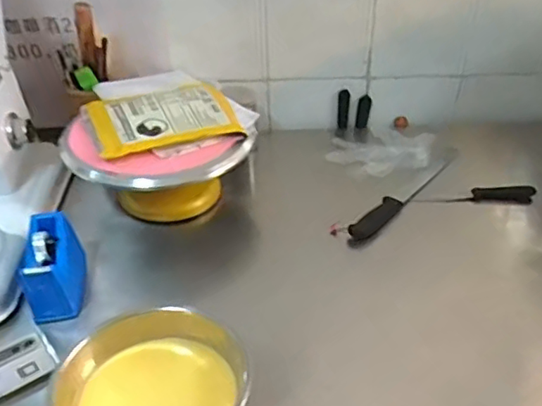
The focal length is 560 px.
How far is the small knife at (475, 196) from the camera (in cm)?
104.3
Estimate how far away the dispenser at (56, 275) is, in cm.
78.3
